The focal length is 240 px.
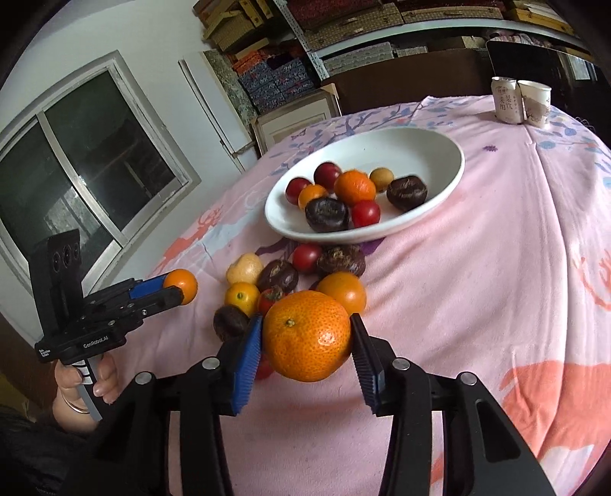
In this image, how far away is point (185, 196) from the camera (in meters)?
1.23

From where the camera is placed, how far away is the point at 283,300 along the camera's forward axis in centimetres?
11.6

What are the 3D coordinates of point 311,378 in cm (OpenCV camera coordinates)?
(0.2, 5.6, 10.1)

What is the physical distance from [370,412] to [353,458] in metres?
0.03

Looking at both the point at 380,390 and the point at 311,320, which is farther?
the point at 311,320

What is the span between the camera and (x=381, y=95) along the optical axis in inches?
37.89

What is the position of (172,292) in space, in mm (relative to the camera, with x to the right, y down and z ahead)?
(-116, 28, 178)

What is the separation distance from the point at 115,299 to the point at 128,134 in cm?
141.2

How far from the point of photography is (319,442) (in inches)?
4.40

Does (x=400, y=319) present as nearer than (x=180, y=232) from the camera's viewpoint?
Yes

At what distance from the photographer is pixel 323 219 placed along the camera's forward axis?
22.5cm

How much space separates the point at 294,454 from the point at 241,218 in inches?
13.96

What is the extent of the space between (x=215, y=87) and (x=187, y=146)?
18.98 inches

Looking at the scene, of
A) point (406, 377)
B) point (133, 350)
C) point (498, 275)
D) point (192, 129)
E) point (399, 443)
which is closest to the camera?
point (399, 443)

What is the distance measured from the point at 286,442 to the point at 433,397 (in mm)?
107

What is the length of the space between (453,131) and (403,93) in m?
0.88

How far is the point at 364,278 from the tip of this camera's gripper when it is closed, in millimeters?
84

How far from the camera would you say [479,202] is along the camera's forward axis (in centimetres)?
18.7

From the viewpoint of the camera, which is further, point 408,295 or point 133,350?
point 133,350

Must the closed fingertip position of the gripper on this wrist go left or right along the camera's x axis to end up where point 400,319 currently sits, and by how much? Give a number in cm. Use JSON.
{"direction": "right", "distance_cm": 6.5}

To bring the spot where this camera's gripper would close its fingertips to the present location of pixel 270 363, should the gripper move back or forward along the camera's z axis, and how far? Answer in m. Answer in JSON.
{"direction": "back", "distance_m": 0.024}

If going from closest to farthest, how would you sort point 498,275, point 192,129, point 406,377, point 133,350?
point 406,377 → point 498,275 → point 133,350 → point 192,129

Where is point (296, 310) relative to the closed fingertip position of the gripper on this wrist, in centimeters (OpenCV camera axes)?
(-0.6, -1.3, -2.3)

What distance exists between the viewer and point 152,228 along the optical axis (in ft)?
3.55

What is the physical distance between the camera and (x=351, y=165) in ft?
1.12

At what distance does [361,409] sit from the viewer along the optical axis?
0.12 m

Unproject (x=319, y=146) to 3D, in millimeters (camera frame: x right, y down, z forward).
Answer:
(29, -267, 507)
